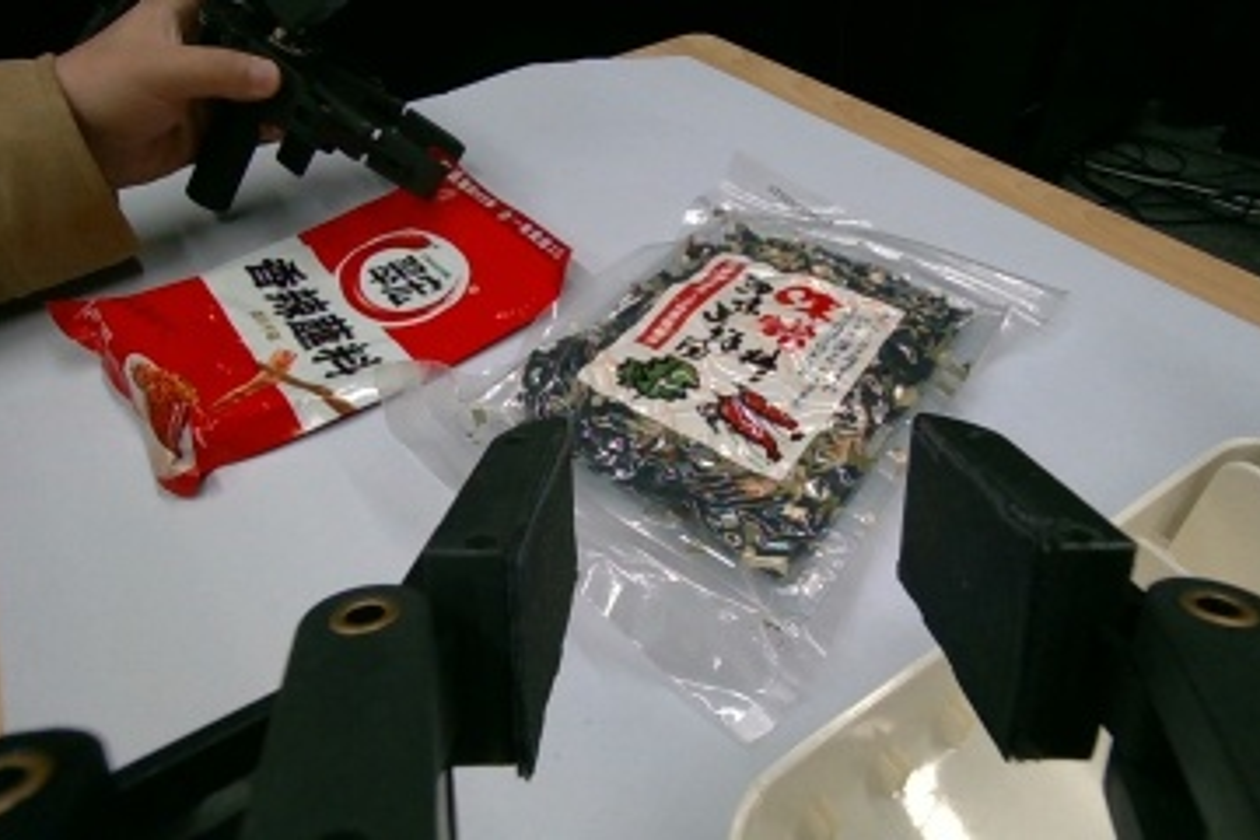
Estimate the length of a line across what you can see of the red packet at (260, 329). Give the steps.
Actual size ≈ 20.6 cm
Opposite edges: (127, 396), (506, 207)
Size in pixels = √((506 − 127)² + (396 − 207)²) = 424 px
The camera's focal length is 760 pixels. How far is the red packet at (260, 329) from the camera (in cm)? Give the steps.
Distance = focal length × actual size ÷ size in pixels = 760 × 20.6 ÷ 424 = 36.9 cm
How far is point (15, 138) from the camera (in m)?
0.350
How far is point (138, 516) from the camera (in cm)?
30.2
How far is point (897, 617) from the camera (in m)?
0.258
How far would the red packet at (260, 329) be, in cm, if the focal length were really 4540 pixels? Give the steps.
Distance = focal length × actual size ÷ size in pixels = 4540 × 20.6 ÷ 424 = 220.6 cm
